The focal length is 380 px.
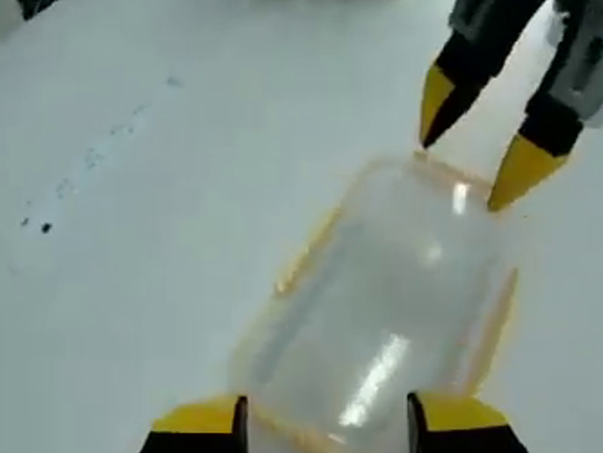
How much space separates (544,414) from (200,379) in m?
0.231

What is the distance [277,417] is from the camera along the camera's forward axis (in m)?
0.215

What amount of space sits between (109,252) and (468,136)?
333 mm

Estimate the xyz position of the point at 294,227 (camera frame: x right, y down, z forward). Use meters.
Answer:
(-0.005, 0.001, 0.288)

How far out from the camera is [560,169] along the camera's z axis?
307 millimetres

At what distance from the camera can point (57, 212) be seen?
12.16 inches

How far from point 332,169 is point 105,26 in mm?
490

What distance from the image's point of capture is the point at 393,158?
0.320 meters

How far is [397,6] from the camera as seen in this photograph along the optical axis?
1.568 feet

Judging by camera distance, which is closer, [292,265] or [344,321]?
[344,321]

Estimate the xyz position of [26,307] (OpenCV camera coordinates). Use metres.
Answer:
(-0.234, 0.069, 0.259)

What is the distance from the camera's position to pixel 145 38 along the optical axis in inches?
18.31

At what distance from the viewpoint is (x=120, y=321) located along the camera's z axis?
0.829 ft

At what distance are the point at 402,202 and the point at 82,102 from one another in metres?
0.385

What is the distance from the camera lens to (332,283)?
26.3 cm

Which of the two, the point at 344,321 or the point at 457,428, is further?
the point at 344,321

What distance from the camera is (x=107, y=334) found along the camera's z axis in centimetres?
24.8

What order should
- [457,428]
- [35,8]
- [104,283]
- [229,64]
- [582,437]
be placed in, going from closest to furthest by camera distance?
1. [457,428]
2. [582,437]
3. [104,283]
4. [229,64]
5. [35,8]

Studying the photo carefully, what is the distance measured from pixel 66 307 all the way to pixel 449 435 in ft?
0.946

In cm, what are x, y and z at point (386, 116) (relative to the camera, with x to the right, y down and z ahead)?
(8.0, -10.4, 34.9)

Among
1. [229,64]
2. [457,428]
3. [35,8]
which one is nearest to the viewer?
[457,428]

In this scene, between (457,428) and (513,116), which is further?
(513,116)

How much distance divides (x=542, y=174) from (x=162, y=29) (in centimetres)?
51.9
